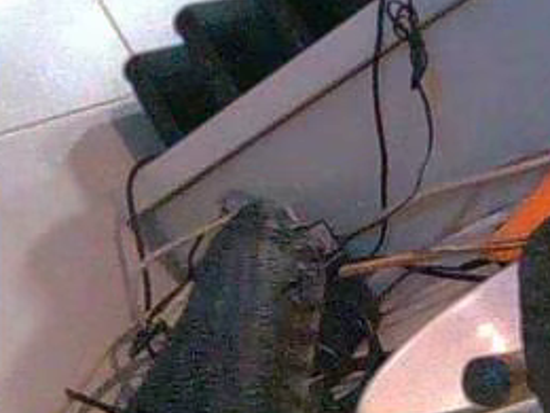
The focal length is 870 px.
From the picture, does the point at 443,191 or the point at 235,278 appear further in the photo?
the point at 443,191

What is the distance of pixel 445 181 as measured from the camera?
0.666 metres

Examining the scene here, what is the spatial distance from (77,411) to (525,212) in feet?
1.393

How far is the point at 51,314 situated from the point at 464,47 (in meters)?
0.412

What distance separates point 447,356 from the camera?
0.312 m

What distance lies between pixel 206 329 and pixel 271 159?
0.682 meters

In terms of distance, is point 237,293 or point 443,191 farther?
point 443,191

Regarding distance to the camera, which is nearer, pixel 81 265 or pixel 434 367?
pixel 434 367

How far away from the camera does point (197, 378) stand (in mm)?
72

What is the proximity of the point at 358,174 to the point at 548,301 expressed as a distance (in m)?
0.627

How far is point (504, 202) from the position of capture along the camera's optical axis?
0.634 meters

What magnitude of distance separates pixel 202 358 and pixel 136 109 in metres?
0.865

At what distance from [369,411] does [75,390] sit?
1.623ft

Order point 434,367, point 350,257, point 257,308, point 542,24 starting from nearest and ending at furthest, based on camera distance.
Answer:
1. point 257,308
2. point 434,367
3. point 542,24
4. point 350,257

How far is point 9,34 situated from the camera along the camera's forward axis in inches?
33.26

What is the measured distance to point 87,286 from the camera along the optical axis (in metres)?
0.787

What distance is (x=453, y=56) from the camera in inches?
24.64

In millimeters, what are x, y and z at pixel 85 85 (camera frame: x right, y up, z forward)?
(-190, 122, 885)

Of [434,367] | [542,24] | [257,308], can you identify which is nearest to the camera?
[257,308]

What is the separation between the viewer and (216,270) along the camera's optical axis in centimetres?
8.8

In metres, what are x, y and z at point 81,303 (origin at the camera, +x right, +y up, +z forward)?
(-0.170, -0.087, 0.774)

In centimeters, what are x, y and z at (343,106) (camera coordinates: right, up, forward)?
(5.7, 8.1, 69.5)

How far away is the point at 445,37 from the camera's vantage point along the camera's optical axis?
62.4 centimetres
